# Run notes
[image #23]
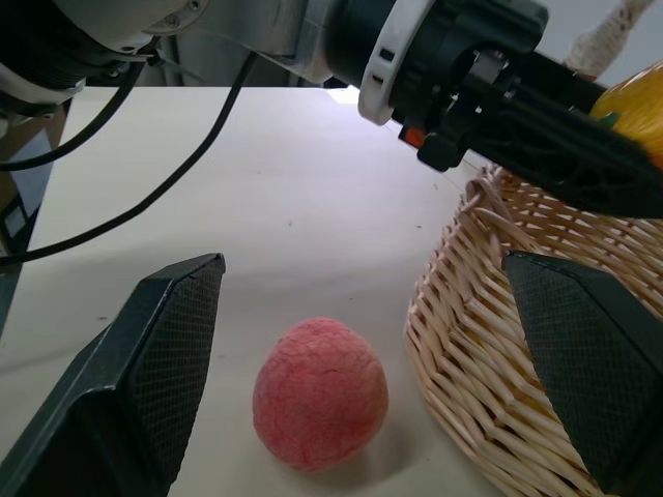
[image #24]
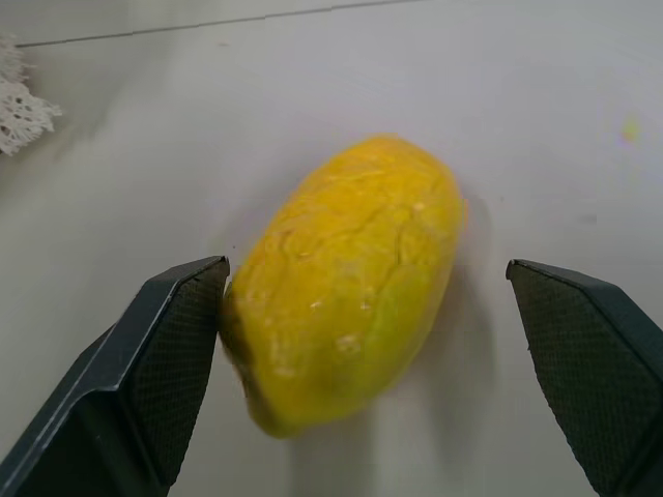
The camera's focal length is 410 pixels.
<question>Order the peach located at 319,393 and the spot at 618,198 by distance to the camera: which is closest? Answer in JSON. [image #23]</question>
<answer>{"result": "spot at 618,198"}</answer>
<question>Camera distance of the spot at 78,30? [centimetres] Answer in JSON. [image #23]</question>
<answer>{"result_cm": 15}</answer>
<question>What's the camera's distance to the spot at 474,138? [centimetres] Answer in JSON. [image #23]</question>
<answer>{"result_cm": 14}</answer>
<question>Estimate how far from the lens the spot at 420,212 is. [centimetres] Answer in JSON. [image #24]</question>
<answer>{"result_cm": 9}</answer>
